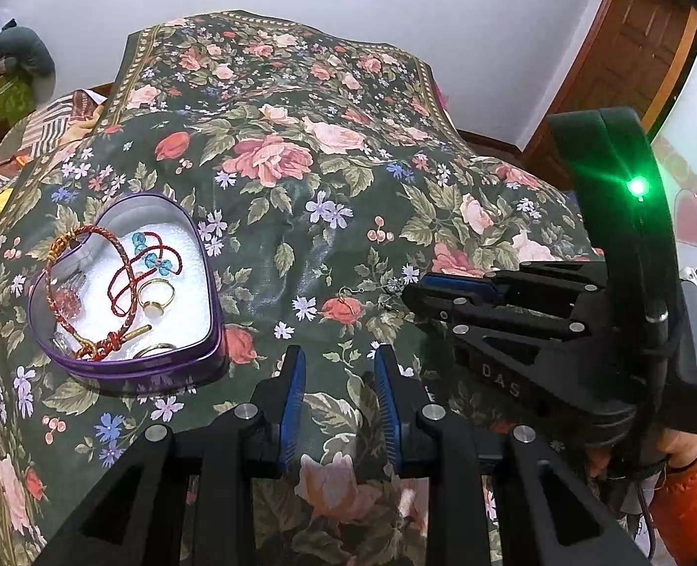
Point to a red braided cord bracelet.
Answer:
[64, 276]

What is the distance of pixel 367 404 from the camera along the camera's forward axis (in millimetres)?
136

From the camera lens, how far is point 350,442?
0.123 metres

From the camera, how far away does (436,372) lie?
15.7cm

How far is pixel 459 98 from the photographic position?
153.8 cm

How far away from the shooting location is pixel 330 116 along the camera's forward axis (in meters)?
0.268

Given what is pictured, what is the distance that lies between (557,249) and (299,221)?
204mm

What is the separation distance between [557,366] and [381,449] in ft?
0.280

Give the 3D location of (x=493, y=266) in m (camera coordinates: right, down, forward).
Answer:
(0.110, -0.012, 0.211)

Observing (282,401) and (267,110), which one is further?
(267,110)

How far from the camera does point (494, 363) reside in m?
0.092

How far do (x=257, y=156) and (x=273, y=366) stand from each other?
137mm

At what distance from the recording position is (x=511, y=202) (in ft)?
0.801

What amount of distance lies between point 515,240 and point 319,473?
0.216m

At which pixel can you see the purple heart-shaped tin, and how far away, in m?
(215, 343), 0.110 m

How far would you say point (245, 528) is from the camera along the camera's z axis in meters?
0.042

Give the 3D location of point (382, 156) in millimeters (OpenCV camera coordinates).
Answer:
(29, -108, 242)

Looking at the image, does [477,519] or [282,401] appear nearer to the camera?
[477,519]

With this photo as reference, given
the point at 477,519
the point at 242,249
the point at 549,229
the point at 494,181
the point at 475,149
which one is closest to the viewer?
the point at 477,519
